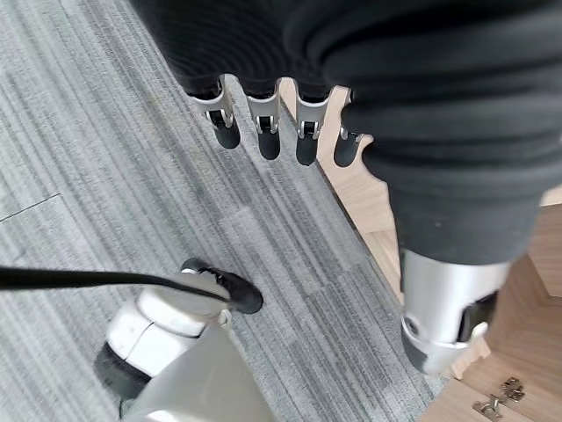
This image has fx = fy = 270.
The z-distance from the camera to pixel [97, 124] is 56.6 centimeters.
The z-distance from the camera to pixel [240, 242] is 60.1 centimeters.
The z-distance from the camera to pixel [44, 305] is 52.1 centimeters.
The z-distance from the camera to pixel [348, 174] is 60.5 centimeters.
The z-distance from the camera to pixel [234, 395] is 19.6 centimeters.
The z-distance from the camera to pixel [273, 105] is 15.2 centimeters.
